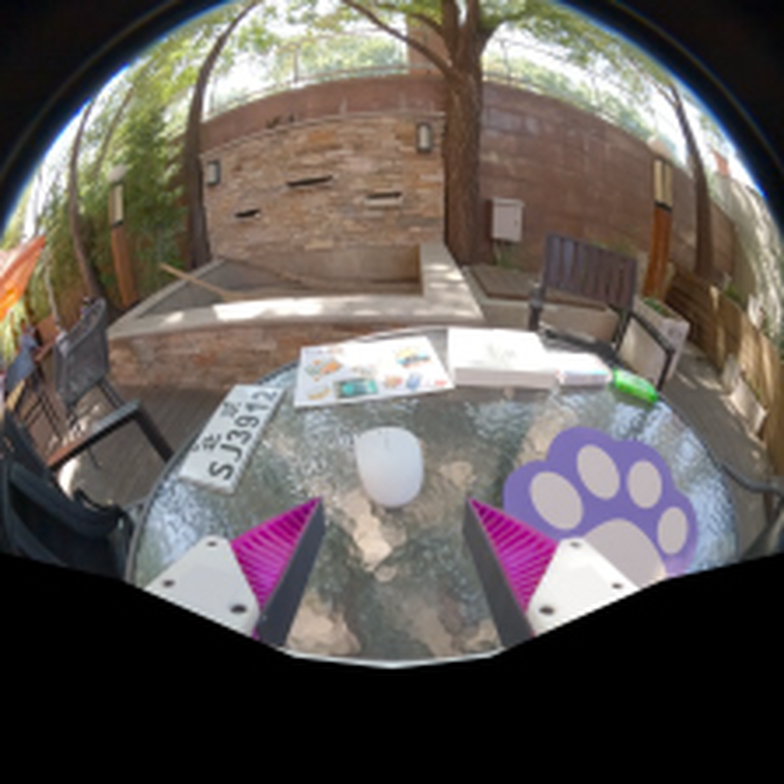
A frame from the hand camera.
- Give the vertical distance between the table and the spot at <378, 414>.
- Its height is 0.0 centimeters.
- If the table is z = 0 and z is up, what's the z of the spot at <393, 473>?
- Its height is 3.4 centimeters.
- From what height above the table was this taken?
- It's 24.7 centimeters up.
